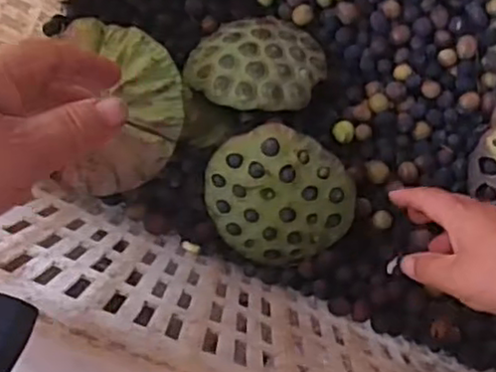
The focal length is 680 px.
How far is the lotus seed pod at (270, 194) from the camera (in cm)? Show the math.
Edge pixels: (203, 193), (356, 193)
Real size ≈ 12.6 cm
Size in pixels = 356 - 203 = 153 px
Distance = focal length * real size / size in pixels = 680 * 12.6 / 153 = 56.0 cm
